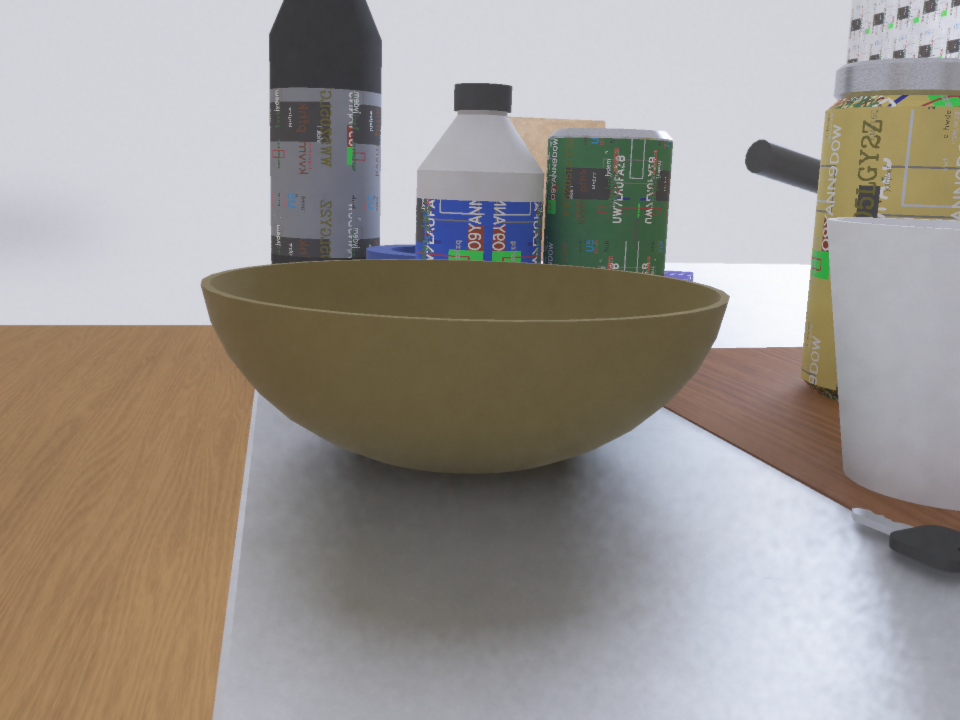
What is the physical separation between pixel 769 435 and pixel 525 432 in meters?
0.138

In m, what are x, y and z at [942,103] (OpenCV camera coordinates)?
(0.192, -0.107, 0.403)

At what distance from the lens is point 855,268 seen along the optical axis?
0.998 feet

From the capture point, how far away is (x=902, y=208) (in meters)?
0.412

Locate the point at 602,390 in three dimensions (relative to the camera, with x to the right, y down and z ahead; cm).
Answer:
(3.6, 0.9, 28.3)

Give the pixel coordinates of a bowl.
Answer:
(463, 366)

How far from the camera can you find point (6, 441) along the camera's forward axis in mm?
2691

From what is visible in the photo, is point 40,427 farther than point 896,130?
Yes

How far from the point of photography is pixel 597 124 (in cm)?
288.8

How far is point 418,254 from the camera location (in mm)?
505

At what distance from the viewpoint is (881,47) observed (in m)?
2.391

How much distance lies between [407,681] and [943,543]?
0.157 m

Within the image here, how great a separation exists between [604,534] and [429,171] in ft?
0.872

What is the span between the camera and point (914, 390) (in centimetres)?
29.5

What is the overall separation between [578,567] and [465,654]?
2.18 inches

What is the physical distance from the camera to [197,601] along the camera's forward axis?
174.1 cm

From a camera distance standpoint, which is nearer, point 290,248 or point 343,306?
point 343,306
